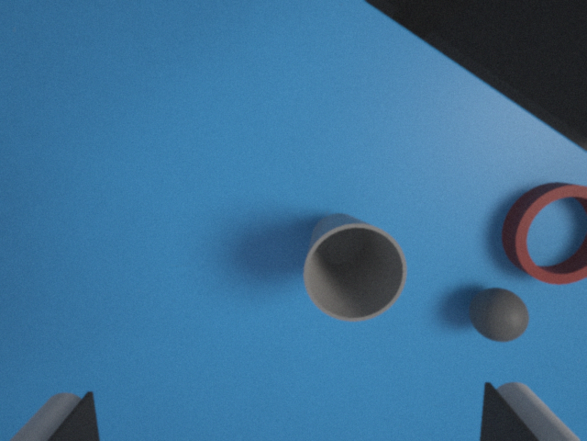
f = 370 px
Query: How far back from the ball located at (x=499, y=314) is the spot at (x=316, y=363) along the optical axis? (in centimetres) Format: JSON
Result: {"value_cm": 6.1}
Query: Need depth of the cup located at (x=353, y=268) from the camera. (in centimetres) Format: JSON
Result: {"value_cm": 36.1}
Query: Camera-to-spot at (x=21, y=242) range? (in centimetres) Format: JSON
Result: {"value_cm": 37.2}
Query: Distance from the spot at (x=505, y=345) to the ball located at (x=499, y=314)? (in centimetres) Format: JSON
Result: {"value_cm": 8.6}
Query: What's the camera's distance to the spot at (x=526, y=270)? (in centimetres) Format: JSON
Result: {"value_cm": 36.0}
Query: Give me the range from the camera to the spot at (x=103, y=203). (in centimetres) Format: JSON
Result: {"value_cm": 36.5}
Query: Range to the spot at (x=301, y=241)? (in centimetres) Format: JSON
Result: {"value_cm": 37.6}
